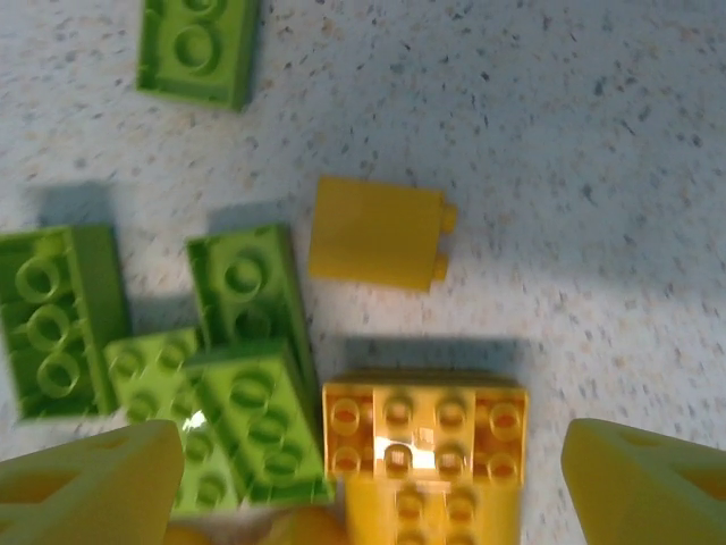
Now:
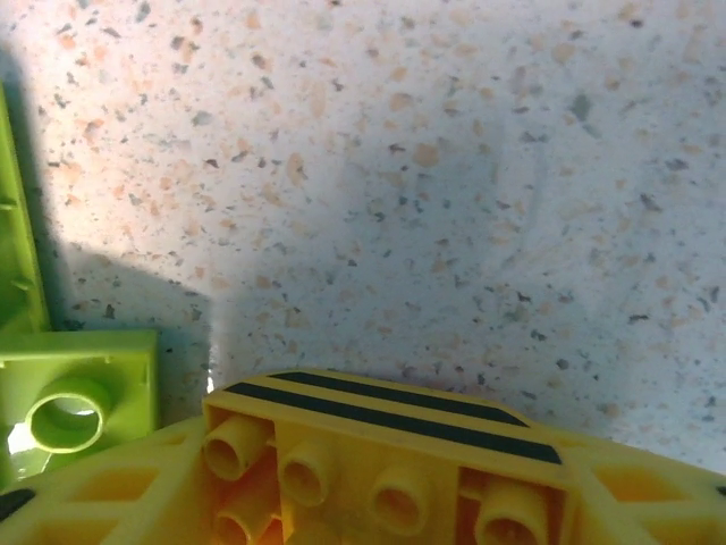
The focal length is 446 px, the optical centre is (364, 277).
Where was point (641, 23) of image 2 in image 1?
[614, 149]
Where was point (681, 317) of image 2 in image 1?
[654, 303]
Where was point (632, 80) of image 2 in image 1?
[613, 176]
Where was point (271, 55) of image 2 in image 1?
[417, 169]
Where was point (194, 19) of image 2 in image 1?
[374, 152]
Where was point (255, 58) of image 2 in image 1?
[408, 171]
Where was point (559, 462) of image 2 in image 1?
on the gripper
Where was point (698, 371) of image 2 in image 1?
[667, 335]
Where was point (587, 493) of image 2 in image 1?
on the gripper
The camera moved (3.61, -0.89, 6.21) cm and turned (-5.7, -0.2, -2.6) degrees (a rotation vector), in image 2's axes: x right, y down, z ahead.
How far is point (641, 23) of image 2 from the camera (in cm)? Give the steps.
Match in image 1: (614, 149)
Lens distortion: small
Without the rotation = (614, 149) rotated by (5.7, 0.2, 2.6) degrees = (631, 111)
Disparity in y = 111 - 23 = 88 px
Pixels from centre = 111 - 277 = -166 px
Depth = (focal length * move down - pixels from centre * move ahead) / disparity = (446 * (-0.89) - (-166) * 6.21) / 88 = (-396.94 - (-1030.86)) / 88 = 633.92 / 88 = 7.2 cm
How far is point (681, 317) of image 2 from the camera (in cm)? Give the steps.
Match in image 1: (654, 303)
Lens distortion: small
Without the rotation = (654, 303) rotated by (5.7, 0.2, 2.6) degrees = (655, 272)
Disparity in y = 272 - 317 = -45 px
Pixels from centre = 272 - 277 = -5 px
Depth = (focal length * move down - pixels from centre * move ahead) / disparity = (446 * (-0.89) - (-5) * 6.21) / (-45) = (-396.94 - (-31.05)) / (-45) = -365.89 / (-45) = 8.1 cm
